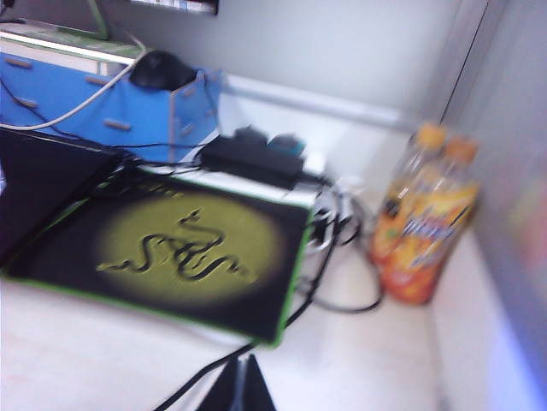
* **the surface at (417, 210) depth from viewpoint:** 46 cm
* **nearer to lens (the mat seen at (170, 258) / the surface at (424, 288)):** The mat seen at (170, 258)
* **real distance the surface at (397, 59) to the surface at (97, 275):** 57 cm
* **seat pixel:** No seat in view
